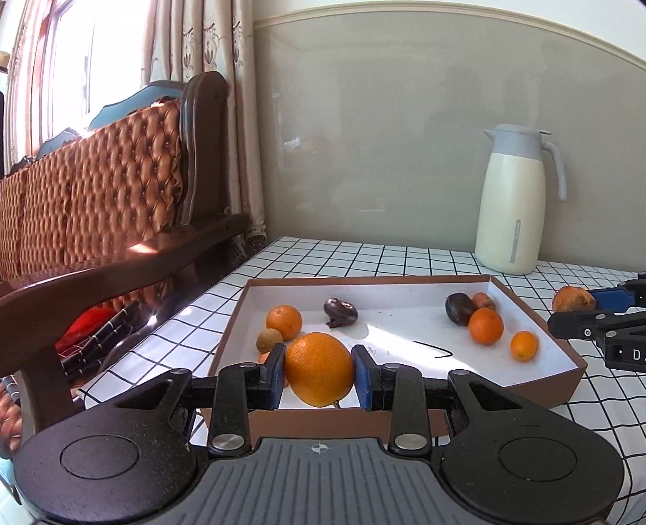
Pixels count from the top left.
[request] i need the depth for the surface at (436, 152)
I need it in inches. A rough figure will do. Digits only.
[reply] 23
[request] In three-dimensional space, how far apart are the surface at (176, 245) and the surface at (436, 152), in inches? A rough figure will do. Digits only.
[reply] 21
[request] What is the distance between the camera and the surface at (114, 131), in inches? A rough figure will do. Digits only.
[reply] 24
